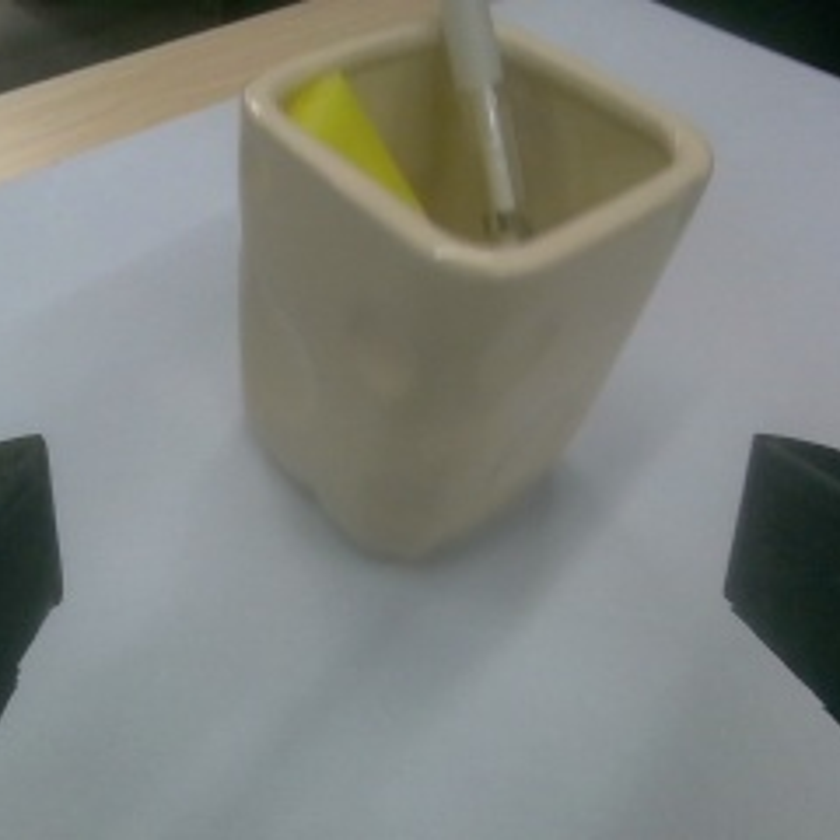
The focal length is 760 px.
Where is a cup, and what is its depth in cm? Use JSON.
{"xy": [449, 299], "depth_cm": 13.5}
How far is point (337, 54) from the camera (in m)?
0.17
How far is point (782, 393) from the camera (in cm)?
26.8
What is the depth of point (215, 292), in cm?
27.6
